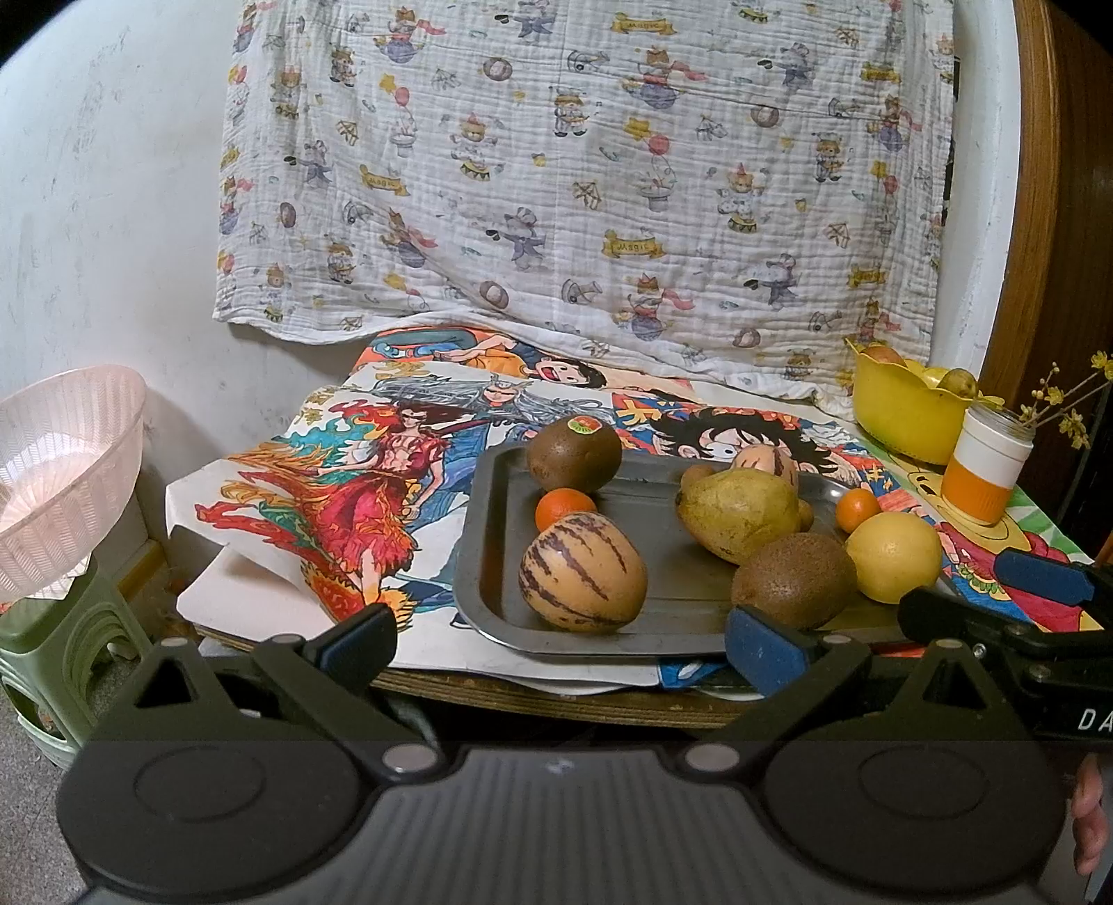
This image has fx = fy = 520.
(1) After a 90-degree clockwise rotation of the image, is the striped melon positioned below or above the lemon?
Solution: Above.
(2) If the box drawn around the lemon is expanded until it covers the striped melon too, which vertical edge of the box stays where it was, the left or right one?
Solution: Right.
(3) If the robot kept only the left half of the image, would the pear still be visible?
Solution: No.
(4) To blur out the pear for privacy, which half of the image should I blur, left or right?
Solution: Right.
